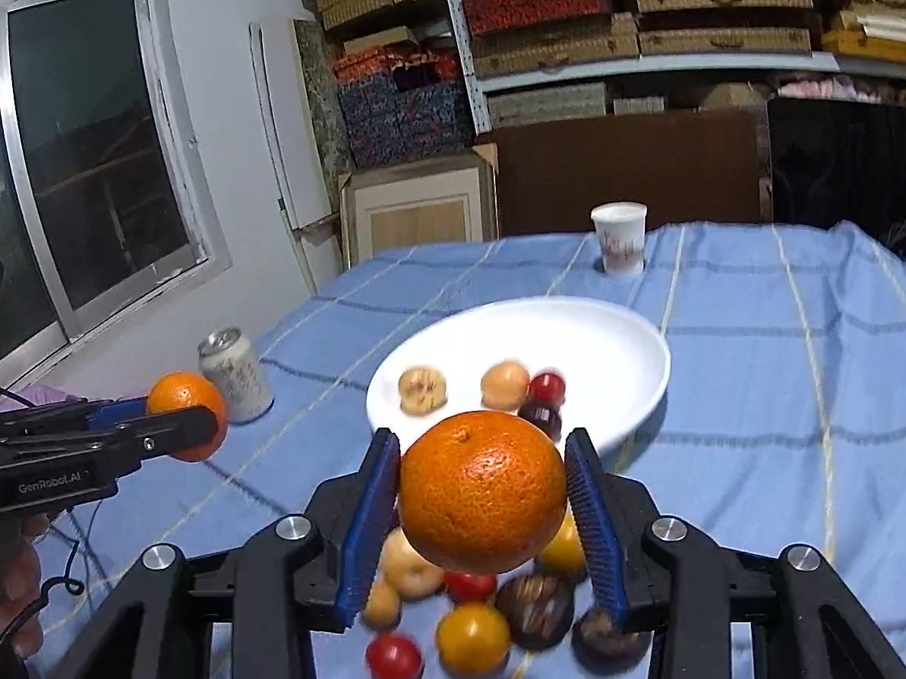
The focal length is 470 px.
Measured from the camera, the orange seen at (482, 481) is 4.0 in away.
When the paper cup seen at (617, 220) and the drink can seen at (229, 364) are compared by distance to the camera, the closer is the drink can.
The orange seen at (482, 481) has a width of 1.6 in.
